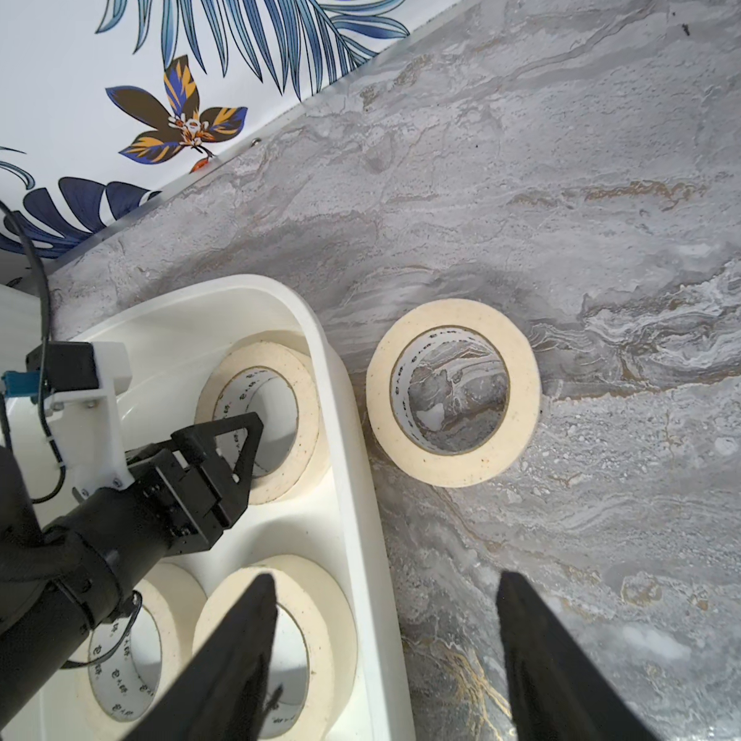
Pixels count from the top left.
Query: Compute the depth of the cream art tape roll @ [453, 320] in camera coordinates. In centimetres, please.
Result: 27.9 cm or so.
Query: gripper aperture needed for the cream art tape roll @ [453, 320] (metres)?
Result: Around 0.115 m, I'd say.
